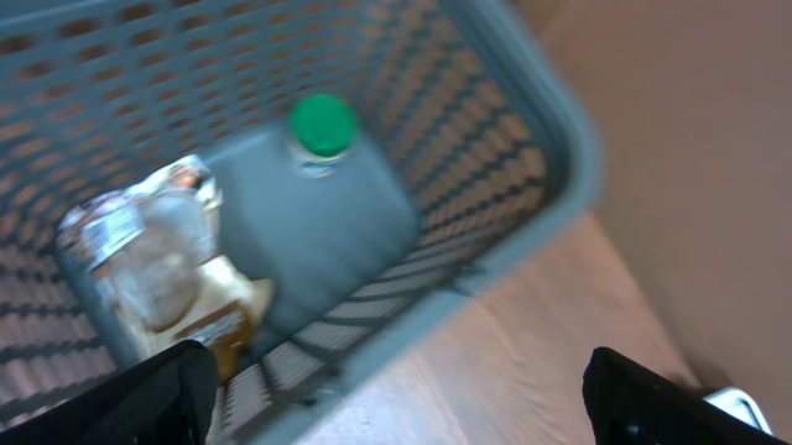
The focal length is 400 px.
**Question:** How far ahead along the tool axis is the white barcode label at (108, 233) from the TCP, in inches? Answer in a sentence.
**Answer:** Measured along the approach axis, the fingertips are short of the white barcode label at (108, 233) by 10.5 in.

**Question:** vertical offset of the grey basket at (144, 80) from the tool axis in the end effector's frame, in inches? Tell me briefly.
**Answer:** The gripper should go 1.4 in up.

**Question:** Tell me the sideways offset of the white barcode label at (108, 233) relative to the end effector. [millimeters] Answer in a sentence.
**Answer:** Lining my fingers up with the white barcode label at (108, 233) takes a sideways move of 276 mm left.

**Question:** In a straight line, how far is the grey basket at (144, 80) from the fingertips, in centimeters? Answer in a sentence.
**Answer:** The distance separating the grey basket at (144, 80) from the fingertips is 34.0 cm.

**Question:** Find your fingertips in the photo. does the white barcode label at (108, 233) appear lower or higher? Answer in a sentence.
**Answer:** In the photo, the white barcode label at (108, 233) appears higher than the fingertips.

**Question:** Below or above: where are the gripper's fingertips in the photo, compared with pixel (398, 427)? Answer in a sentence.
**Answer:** The gripper's fingertips appear above pixel (398, 427) in the photo.

